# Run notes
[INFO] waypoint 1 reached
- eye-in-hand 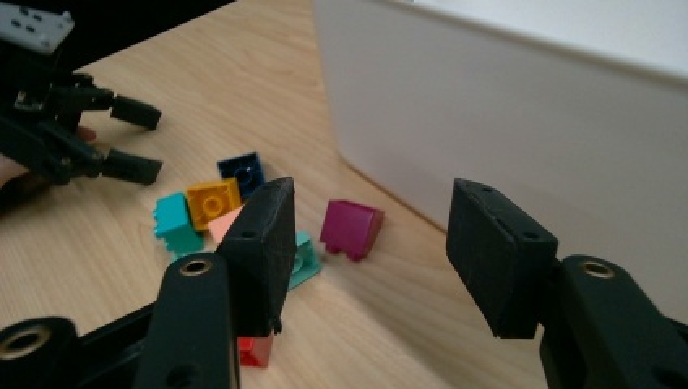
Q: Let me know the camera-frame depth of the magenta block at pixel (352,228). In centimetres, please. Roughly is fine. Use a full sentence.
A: Along the camera's viewing axis, the magenta block at pixel (352,228) is 23 cm out.
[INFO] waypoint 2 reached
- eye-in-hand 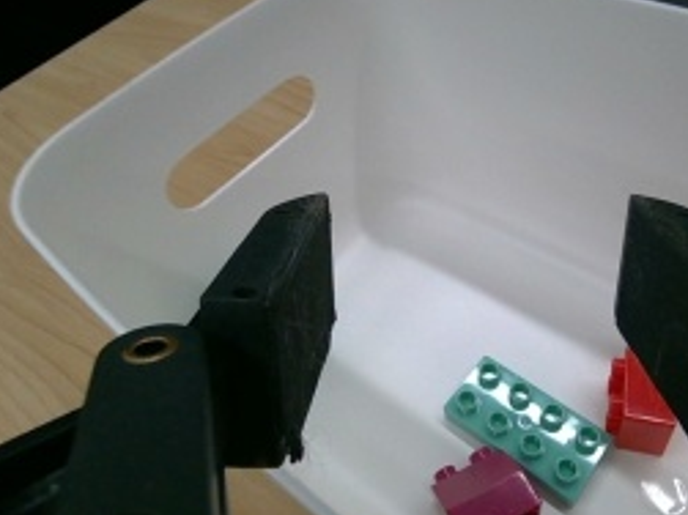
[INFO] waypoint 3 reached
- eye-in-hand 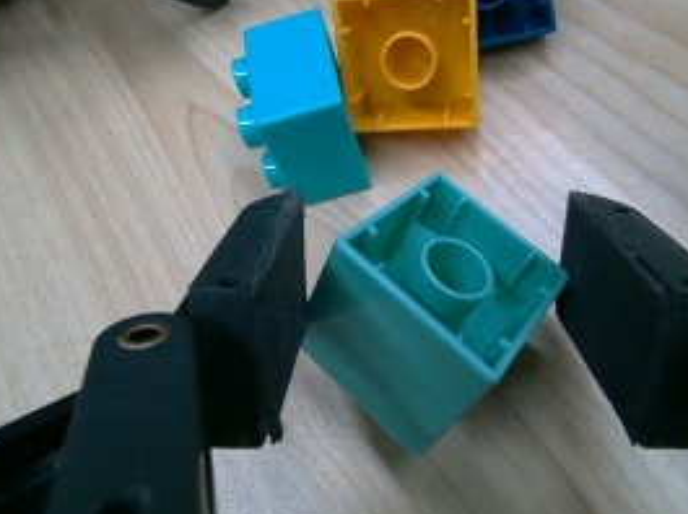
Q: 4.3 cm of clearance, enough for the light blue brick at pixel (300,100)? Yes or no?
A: Yes.
